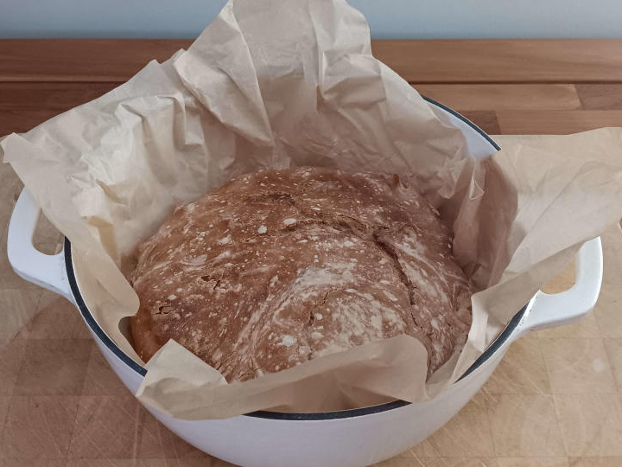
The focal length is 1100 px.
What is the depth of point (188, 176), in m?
0.745
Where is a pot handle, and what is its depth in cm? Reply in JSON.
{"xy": [30, 255], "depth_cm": 61.5}
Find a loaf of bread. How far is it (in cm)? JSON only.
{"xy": [301, 271], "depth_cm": 64.9}
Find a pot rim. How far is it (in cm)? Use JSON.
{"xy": [291, 414], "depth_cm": 54.8}
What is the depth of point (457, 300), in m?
0.668
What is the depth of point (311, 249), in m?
0.660
